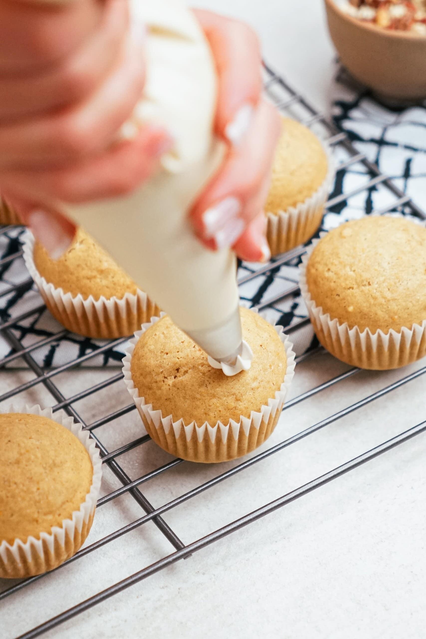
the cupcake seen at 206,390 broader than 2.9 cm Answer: yep
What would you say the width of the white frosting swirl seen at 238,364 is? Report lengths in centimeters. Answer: 2 cm
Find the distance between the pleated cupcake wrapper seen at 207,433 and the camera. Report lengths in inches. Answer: 20 in
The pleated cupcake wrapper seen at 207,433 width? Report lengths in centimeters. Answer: 7 cm
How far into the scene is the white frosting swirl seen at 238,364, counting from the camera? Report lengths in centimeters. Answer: 49 cm
